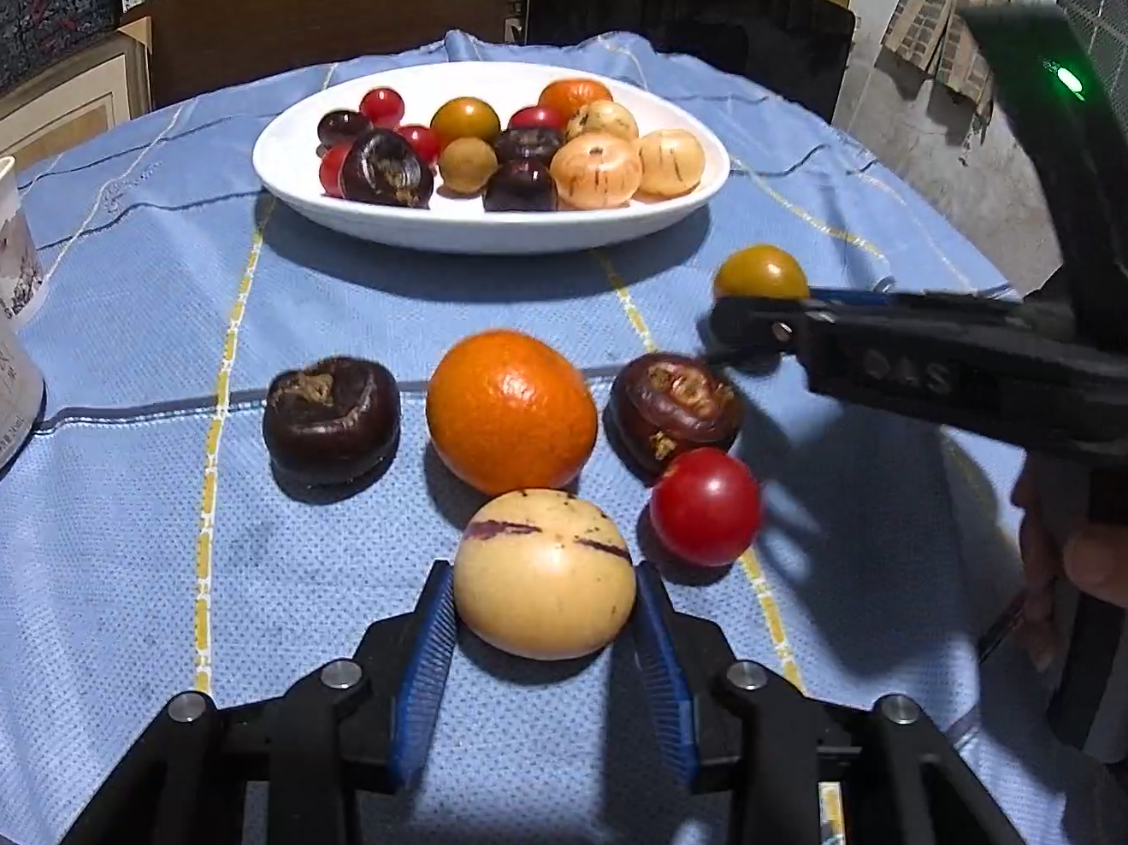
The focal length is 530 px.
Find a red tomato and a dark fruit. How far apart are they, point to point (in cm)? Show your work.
Red tomato: at (705, 508), depth ~ 12.5 cm
Dark fruit: at (333, 419), depth ~ 13.1 cm
Difference across the image ~ 9.8 cm
Depth difference = 13.1 - 12.5 = 0.6 cm
Straight-line distance = sqrt(difference across the image**2 + depth difference**2) = sqrt(9.8**2 + 0.6**2) = 9.8 cm
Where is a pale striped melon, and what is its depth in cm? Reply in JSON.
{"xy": [546, 572], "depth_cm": 10.4}
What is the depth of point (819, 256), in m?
0.26
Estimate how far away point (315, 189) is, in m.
0.22
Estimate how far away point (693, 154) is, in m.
0.23
